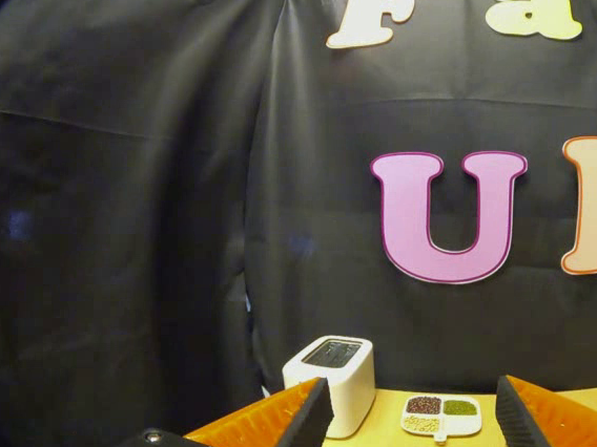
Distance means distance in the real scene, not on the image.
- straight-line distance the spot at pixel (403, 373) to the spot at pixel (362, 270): 287 mm
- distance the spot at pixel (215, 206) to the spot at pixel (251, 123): 252 mm
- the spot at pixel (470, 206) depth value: 583 mm
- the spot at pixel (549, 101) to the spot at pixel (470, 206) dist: 304 mm
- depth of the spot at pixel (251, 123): 808 mm
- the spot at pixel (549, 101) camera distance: 486 mm
